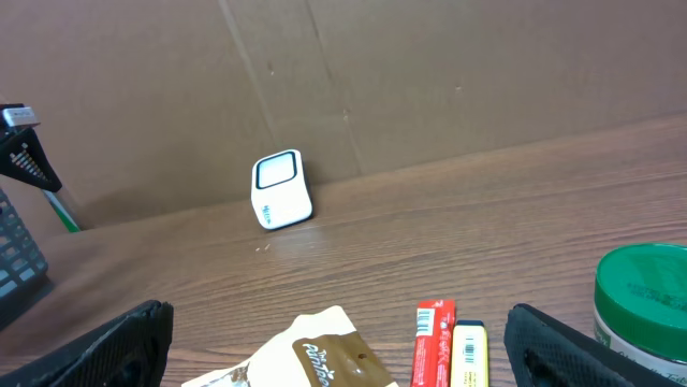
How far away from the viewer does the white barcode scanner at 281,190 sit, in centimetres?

53.8 centimetres

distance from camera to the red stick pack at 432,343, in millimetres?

277 millimetres

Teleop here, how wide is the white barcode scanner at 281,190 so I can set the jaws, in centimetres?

9.2 centimetres

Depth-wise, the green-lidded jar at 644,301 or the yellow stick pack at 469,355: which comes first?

the green-lidded jar

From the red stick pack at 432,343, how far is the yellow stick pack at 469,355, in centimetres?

3.1 centimetres

